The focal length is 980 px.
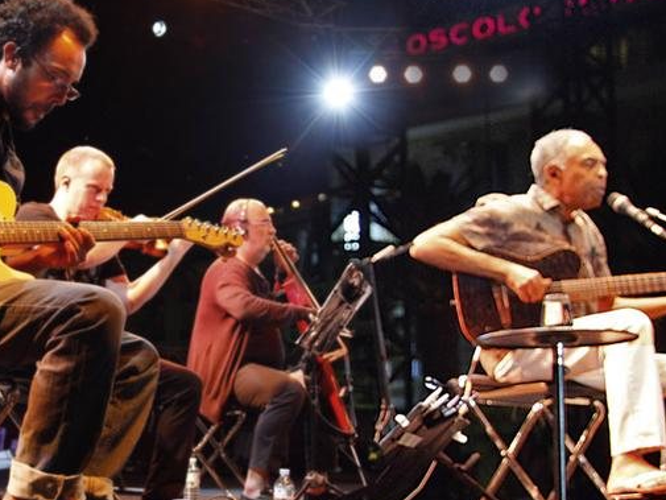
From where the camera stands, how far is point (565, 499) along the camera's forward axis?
2.73m

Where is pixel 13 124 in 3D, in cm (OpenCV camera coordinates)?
(-101, -40, 306)

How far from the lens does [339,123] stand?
358 inches

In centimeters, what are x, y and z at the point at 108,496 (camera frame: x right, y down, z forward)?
(-60, 66, 262)

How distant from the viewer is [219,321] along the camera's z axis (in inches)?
229

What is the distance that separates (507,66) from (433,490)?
477 centimetres

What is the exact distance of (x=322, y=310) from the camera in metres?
5.01

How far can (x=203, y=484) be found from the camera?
6842mm

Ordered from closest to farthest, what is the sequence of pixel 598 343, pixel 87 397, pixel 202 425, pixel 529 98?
pixel 87 397, pixel 598 343, pixel 202 425, pixel 529 98

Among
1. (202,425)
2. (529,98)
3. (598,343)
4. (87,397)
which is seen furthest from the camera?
(529,98)

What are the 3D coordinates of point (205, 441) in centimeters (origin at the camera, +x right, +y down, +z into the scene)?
(-72, 107, 549)

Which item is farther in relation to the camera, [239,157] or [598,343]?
[239,157]

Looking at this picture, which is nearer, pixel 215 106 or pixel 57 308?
pixel 57 308

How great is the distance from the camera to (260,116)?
30.5 feet

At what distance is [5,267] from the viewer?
266cm

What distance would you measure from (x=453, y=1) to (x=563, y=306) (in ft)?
19.7

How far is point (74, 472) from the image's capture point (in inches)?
92.0

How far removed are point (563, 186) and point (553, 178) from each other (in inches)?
2.4

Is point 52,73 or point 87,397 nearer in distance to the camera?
point 87,397

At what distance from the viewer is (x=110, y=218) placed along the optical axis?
388 cm

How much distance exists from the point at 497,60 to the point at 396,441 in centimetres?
583

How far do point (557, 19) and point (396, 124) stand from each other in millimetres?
2045

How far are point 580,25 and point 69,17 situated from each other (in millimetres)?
5160
